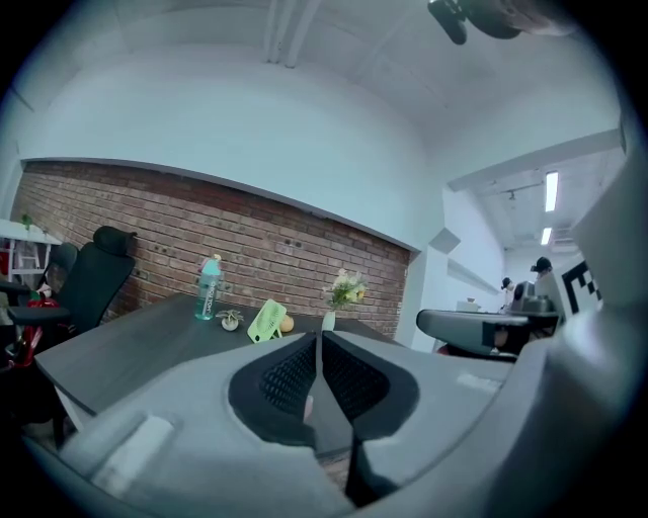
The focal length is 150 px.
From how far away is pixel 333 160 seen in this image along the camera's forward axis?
0.946 m

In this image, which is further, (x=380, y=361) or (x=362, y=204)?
(x=362, y=204)

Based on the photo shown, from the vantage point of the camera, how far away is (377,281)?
1.208 metres

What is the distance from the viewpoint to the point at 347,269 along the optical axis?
110.5 cm

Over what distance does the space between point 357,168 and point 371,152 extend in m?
0.263

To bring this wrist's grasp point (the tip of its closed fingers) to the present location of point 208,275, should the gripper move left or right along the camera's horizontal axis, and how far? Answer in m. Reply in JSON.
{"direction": "left", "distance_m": 0.455}

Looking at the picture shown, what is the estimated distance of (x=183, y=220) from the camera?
0.716 metres

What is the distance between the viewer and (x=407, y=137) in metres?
1.336

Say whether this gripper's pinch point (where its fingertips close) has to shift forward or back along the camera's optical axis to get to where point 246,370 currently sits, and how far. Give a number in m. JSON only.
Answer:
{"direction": "back", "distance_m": 0.054}

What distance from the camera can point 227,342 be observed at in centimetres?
42.0

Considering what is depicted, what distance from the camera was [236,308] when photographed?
768mm

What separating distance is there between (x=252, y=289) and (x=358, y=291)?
608 mm

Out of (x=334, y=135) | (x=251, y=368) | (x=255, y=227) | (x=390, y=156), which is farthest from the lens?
(x=390, y=156)

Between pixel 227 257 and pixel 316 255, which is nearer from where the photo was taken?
pixel 227 257

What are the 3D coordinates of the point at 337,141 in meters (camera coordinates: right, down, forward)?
(0.125, -0.853, 0.969)

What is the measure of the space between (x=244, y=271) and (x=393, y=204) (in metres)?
1.190

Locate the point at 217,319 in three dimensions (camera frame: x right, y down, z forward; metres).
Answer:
(-0.441, 0.269, 0.553)

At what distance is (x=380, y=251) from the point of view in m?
1.230

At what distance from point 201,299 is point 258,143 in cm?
90.1

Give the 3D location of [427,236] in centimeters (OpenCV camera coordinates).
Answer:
(96.1, -18.2, 120.6)

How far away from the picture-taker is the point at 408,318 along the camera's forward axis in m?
1.212

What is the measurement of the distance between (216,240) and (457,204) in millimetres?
2101

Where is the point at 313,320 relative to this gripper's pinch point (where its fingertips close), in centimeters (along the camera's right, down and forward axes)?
(-5.4, 34.3, 79.4)

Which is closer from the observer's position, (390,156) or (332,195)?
(332,195)

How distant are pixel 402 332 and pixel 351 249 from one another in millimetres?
917

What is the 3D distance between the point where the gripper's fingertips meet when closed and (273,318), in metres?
0.460

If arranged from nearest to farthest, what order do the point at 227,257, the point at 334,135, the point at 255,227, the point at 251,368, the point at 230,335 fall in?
1. the point at 251,368
2. the point at 230,335
3. the point at 227,257
4. the point at 255,227
5. the point at 334,135
